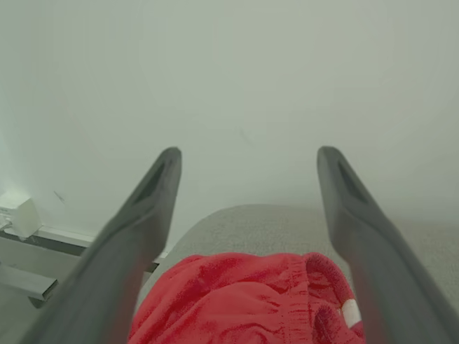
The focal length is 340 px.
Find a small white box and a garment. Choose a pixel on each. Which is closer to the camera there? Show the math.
Small white box: pixel (15, 207), depth ≈ 81.5 cm
Garment: pixel (242, 324), depth ≈ 22.5 cm
Compare the depths: 22.5 < 81.5
Closer to the camera: garment
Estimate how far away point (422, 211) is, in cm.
49.3
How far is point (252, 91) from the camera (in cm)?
50.6
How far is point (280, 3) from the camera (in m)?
0.445
